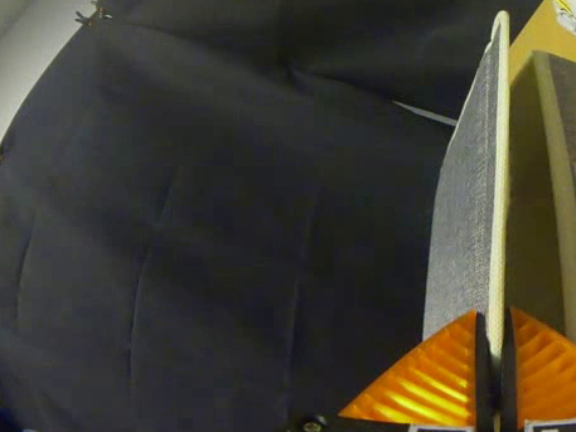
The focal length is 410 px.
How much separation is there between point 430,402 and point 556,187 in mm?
138

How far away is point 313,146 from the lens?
1044 millimetres

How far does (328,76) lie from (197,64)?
38.8cm

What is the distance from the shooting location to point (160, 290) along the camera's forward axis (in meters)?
0.936

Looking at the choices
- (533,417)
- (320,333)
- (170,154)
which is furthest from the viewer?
(170,154)

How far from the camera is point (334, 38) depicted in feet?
3.097

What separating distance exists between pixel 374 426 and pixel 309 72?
113.7 cm

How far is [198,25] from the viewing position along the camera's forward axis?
3.501 feet

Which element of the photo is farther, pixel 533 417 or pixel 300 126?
pixel 300 126

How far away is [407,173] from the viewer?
40.20 inches

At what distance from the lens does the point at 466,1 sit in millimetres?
687

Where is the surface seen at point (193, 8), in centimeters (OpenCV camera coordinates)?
(-32.5, -60.4, 100.7)

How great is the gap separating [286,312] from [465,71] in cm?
79.1

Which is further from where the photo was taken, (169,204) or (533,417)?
(169,204)

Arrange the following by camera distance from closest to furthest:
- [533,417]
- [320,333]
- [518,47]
[533,417], [518,47], [320,333]

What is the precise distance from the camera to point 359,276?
3.134ft

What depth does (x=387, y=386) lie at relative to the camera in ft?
0.341

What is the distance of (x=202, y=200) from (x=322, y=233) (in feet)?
0.997

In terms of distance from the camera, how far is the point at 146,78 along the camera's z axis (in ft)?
3.598

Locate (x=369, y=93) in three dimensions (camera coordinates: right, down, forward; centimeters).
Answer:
(21.3, -38.4, 108.1)

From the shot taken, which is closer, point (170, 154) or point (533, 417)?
point (533, 417)

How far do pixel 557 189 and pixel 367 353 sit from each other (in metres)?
0.824

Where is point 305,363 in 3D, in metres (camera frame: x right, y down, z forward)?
(0.007, 0.375, 0.894)
